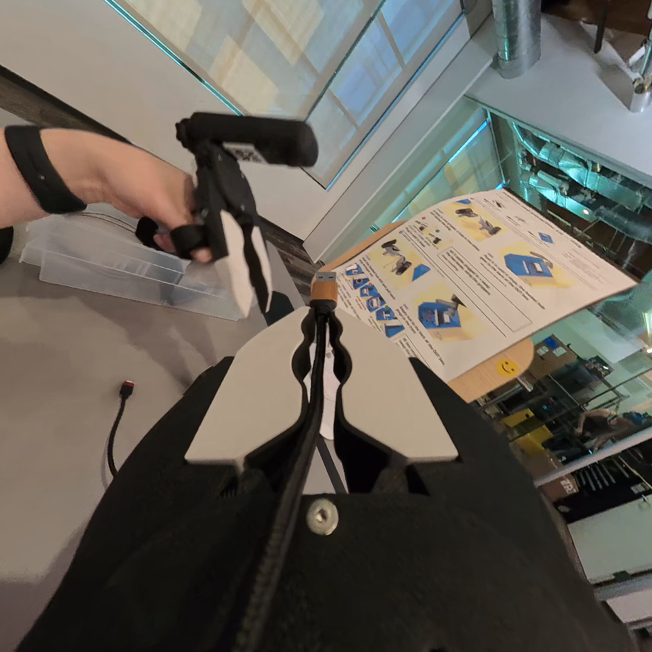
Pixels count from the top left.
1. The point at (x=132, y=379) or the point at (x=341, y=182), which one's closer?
the point at (x=132, y=379)
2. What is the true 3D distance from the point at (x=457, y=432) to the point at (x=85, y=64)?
9.9 feet
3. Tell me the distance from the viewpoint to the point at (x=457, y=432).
0.2 feet
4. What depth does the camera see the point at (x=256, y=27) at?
6.9 feet
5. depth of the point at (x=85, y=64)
6.1 feet
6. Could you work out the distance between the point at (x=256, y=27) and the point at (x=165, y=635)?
10.4 feet
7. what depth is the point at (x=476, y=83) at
9.2 feet
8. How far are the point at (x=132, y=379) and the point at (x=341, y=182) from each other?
11.9 feet
